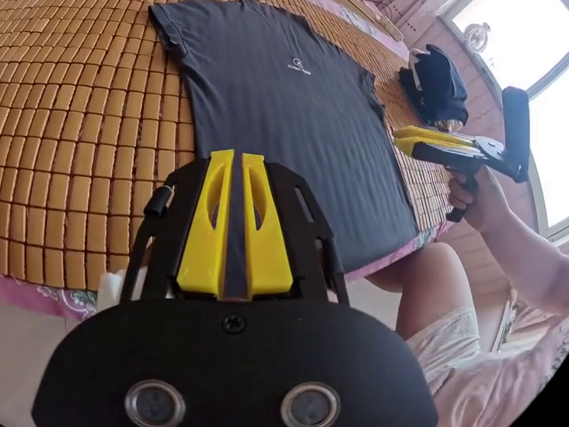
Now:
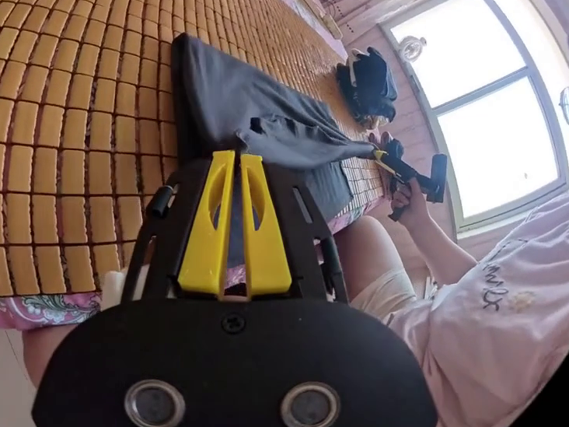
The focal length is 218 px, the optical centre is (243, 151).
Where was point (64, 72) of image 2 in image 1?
[115, 117]
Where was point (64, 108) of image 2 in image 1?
[116, 146]
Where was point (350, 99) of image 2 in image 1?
[417, 105]
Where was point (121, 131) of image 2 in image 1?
[163, 163]
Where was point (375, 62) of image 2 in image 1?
[437, 60]
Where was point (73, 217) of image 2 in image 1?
[119, 232]
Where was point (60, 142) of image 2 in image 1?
[112, 174]
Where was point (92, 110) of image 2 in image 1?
[138, 147]
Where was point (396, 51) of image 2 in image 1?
[463, 43]
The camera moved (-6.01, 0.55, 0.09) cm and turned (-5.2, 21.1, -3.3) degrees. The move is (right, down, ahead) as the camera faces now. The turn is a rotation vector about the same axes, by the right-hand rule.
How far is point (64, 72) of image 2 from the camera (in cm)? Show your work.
Same point in image 1: (115, 117)
Lens distortion: too large to triangulate
Depth ~ 17.6 cm
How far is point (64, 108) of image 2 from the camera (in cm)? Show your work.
Same point in image 1: (116, 146)
Lens distortion: too large to triangulate
Depth ~ 17.1 cm
